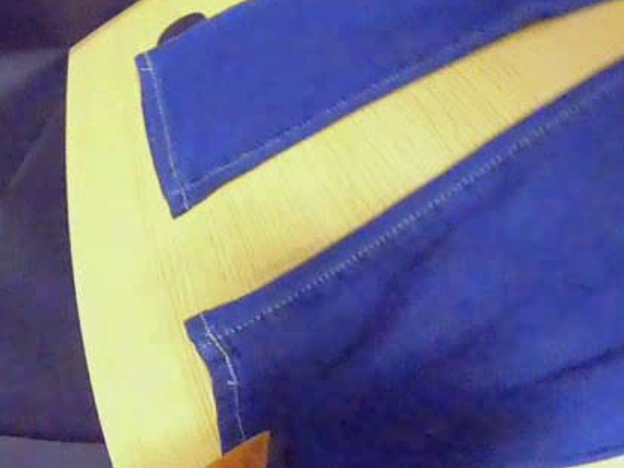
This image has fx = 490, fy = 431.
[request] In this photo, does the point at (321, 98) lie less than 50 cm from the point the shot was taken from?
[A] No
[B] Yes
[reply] B
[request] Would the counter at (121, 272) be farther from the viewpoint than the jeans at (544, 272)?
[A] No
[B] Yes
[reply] B
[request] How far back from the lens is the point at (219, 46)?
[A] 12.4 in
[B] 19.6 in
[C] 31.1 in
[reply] A
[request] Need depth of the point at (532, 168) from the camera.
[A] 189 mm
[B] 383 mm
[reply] A
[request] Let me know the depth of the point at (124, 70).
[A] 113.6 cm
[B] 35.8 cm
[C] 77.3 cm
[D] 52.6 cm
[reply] B
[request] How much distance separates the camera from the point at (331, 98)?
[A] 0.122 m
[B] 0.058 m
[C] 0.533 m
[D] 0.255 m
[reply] D
